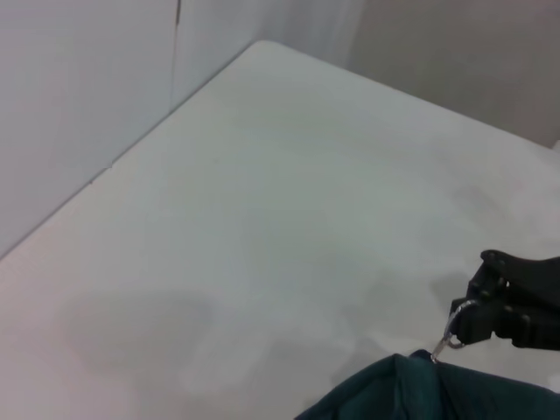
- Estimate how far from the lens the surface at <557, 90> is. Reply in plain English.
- The camera sees the surface at <557, 90> at a depth of 151 centimetres.
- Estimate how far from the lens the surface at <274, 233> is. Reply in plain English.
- The camera sees the surface at <274, 233> at a depth of 49 centimetres.
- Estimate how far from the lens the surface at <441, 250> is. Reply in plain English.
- The camera sees the surface at <441, 250> at a depth of 52 centimetres.
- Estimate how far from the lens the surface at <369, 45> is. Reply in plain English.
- The camera sees the surface at <369, 45> at a depth of 155 centimetres.
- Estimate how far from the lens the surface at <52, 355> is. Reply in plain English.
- The camera sees the surface at <52, 355> at a depth of 36 centimetres.
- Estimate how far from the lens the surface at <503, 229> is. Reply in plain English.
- The camera sees the surface at <503, 229> at a depth of 57 centimetres.
